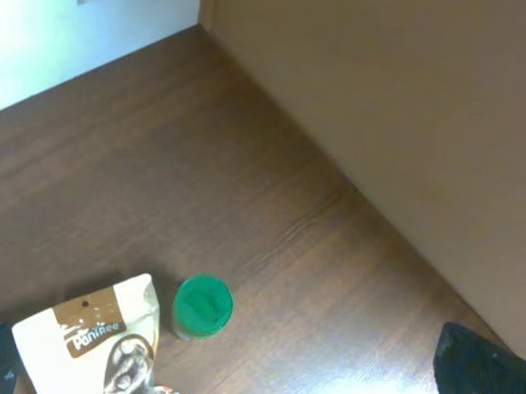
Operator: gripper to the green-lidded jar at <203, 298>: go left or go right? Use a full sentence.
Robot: The green-lidded jar at <203, 298> lies to the gripper's left.
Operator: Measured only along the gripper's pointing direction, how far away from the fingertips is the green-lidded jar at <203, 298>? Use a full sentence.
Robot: The axial distance from the jaws to the green-lidded jar at <203, 298> is 29.3 cm.
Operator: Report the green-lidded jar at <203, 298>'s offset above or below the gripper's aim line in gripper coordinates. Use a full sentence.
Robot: The up/down move of the end effector in its own frame that lines it up with the green-lidded jar at <203, 298> is 22.2 cm down.
